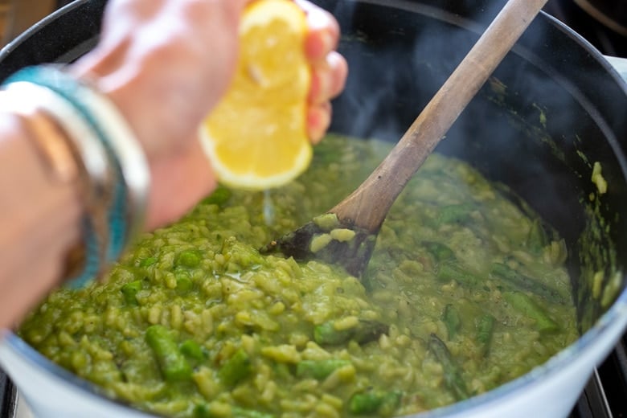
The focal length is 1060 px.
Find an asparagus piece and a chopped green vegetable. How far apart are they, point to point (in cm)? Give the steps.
Asparagus piece: at (349, 333), depth ≈ 47.3 cm
Chopped green vegetable: at (526, 282), depth ≈ 54.4 cm
Offset in the image plane ≈ 9.5 cm
Depth offset = 54.4 − 47.3 = 7.1 cm
Distance = √(offset in the image plane² + depth offset²) = √(9.5² + 7.1²) = 11.9 cm
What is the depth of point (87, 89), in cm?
35.2
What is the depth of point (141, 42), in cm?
37.2
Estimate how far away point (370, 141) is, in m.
0.630
